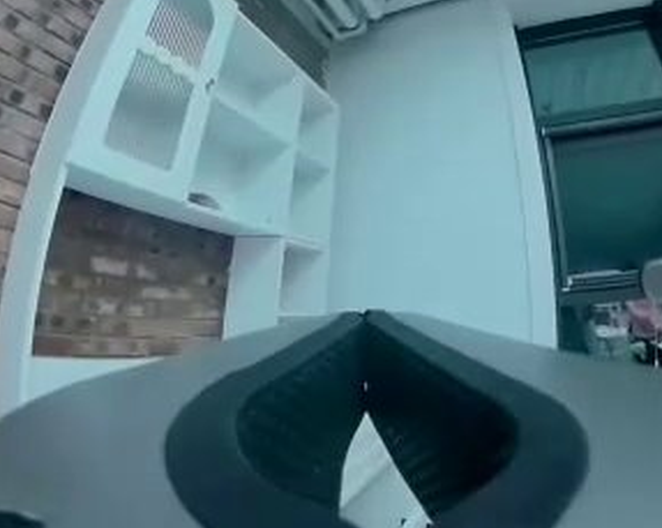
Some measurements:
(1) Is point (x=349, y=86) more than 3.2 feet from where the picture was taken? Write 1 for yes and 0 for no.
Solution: 1
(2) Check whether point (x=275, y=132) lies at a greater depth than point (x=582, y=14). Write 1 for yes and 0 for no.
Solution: 0
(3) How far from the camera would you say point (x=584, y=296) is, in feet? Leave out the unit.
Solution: 4.7
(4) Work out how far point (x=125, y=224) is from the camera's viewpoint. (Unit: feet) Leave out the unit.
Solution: 3.3
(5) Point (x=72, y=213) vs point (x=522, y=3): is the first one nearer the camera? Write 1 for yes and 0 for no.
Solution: 1
